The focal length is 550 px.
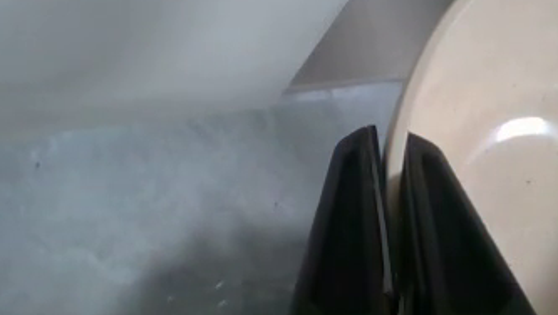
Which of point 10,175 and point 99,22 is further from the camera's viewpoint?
point 10,175

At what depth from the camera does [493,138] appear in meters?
0.17

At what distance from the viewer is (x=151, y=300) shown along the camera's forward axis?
0.73 m

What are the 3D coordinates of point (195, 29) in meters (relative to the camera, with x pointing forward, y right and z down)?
(0.442, -0.063, -0.100)

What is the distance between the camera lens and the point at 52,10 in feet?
1.23

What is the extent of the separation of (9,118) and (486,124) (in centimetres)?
52.6

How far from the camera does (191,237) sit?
753 millimetres

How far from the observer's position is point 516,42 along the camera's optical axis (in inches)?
5.83

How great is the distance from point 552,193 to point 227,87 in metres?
0.47

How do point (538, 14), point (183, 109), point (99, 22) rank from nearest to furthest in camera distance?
point (538, 14) → point (99, 22) → point (183, 109)

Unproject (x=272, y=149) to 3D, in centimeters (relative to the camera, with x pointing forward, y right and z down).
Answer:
(80.1, -0.6, -1.0)

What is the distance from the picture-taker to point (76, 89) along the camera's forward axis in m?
0.53

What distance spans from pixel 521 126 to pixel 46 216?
0.67m

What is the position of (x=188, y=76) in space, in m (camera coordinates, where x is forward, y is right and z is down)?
(0.547, -0.085, -0.078)

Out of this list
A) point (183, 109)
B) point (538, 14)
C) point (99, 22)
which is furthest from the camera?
point (183, 109)

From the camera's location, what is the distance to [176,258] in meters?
0.74

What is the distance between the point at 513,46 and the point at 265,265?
65.0 cm

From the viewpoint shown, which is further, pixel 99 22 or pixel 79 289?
pixel 79 289

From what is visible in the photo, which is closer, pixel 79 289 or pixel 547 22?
pixel 547 22

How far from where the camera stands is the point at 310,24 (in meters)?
0.47

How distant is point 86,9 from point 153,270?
43.5 centimetres

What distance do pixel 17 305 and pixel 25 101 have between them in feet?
0.96

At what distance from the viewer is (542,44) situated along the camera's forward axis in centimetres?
15.2
